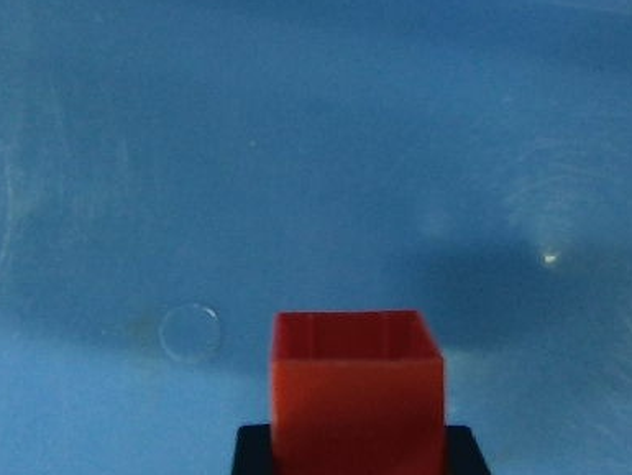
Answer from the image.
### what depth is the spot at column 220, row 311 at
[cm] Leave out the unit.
20.2

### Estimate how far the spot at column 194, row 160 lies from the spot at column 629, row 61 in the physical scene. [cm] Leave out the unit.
11.3

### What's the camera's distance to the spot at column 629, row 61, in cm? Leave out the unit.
18.9

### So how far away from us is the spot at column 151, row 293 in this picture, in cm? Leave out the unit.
20.1

